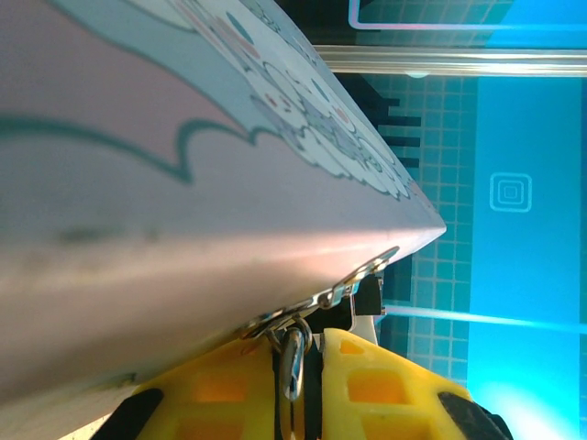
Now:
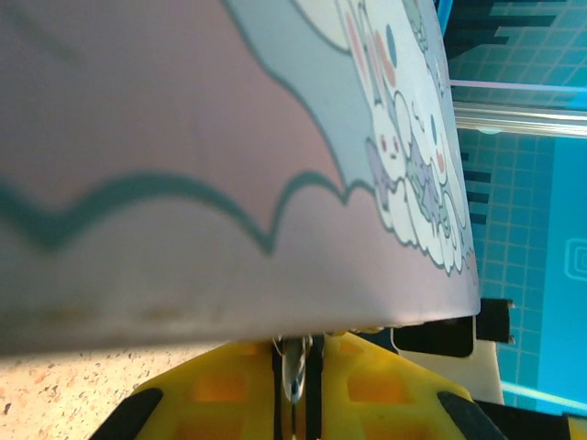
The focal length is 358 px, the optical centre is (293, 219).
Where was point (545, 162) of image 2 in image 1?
[469, 102]
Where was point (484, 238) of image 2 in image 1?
[419, 180]
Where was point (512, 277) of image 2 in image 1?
[444, 215]
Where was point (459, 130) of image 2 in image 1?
[388, 77]
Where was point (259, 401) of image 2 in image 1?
on the gripper
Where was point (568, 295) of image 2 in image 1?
[493, 226]
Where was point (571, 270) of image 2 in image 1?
[495, 203]
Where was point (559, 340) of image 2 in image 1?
[487, 267]
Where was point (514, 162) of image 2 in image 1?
[441, 104]
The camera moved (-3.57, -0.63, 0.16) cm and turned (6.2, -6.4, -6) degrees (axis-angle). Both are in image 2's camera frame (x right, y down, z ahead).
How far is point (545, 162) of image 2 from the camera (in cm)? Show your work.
Same point in image 1: (469, 102)
Lens distortion: small
Corrected for the turn = (469, 102) rotated by (-6.2, 6.4, 6) degrees = (526, 159)
Parallax in x = 526 - 545 = -19 px
Pixels from centre = 526 - 293 = 233 px
Depth = (focal length · move right - pixels from centre · move ahead) / parallax = (358 · (-3.57) - 233 · 0.16) / (-19) = (-1278.06 - 37.28) / (-19) = -1315.34 / (-19) = 69.2 cm
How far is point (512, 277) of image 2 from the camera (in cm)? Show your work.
Same point in image 1: (444, 215)
Lens distortion: small
Corrected for the turn = (444, 215) rotated by (-6.2, 6.4, 6) degrees = (492, 274)
Parallax in x = 492 - 512 = -20 px
Pixels from centre = 492 - 293 = 199 px
Depth = (focal length · move right - pixels from centre · move ahead) / parallax = (358 · (-3.57) - 199 · 0.16) / (-20) = (-1278.06 - 31.84) / (-20) = -1309.9 / (-20) = 65.5 cm
